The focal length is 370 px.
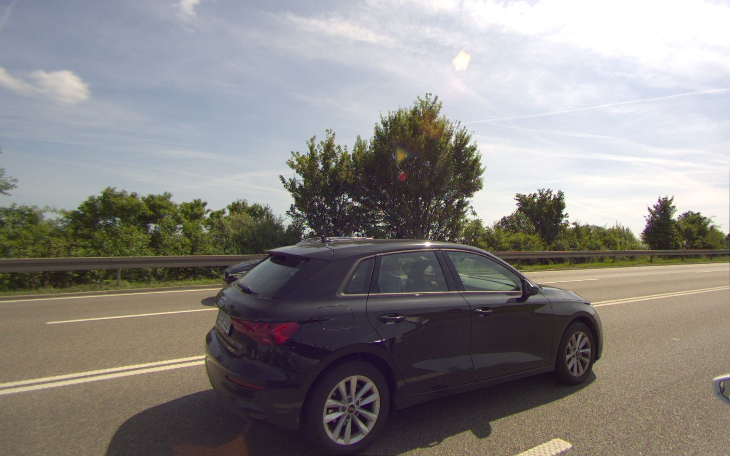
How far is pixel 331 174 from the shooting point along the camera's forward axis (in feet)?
51.1

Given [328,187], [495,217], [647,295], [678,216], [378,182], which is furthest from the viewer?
[678,216]

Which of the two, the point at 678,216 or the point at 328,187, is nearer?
the point at 328,187

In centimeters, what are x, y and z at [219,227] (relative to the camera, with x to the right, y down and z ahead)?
(-586, -12, 1475)

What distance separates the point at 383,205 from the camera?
1903 centimetres

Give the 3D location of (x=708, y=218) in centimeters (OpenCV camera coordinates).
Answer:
(3023, -105, 3323)

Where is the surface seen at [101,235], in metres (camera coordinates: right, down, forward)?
(-8.57, 0.13, 12.03)

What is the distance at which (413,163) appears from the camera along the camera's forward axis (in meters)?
18.1

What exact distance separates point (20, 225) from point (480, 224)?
779 inches

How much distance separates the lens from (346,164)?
16.1 metres

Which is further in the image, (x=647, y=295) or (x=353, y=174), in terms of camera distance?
(x=353, y=174)

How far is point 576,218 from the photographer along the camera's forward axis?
24.6 m

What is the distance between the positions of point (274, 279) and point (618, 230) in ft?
102

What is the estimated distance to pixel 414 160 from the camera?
1768cm

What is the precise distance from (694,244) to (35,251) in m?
42.7

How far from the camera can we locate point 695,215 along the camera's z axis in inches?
1296

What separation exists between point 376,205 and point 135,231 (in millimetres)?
11451

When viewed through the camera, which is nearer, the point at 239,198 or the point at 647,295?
the point at 647,295

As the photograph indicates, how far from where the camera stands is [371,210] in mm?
18454

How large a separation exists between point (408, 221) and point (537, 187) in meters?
11.5

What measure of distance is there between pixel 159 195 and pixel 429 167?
1186 cm

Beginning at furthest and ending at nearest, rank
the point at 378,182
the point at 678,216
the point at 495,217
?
the point at 678,216, the point at 495,217, the point at 378,182

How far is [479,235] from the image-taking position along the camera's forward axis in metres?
20.2
